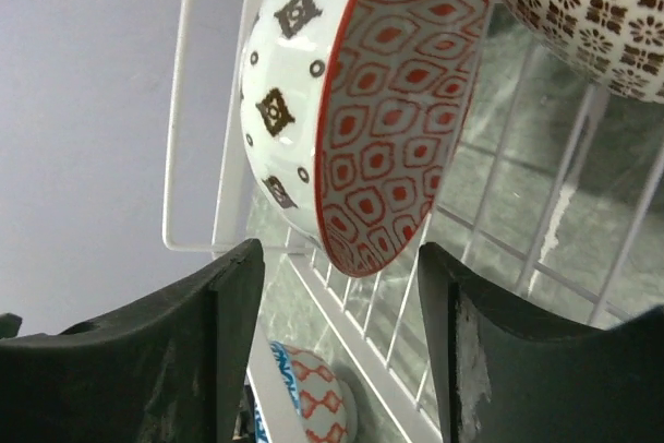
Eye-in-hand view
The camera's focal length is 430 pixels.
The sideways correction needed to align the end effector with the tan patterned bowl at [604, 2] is 5.4 cm to the right.
